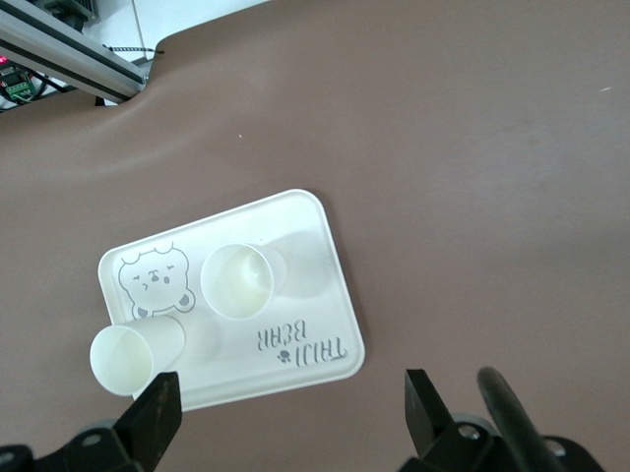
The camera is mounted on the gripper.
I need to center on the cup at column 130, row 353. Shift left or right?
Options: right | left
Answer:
left
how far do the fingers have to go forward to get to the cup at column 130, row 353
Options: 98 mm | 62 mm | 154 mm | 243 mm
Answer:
243 mm
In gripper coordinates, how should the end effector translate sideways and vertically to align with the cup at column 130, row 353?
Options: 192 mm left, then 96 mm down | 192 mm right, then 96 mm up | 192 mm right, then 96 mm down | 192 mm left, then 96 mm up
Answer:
192 mm left, then 96 mm down
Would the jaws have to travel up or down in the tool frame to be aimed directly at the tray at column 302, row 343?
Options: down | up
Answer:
down
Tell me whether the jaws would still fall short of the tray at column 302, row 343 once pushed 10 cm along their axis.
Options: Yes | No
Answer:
Yes
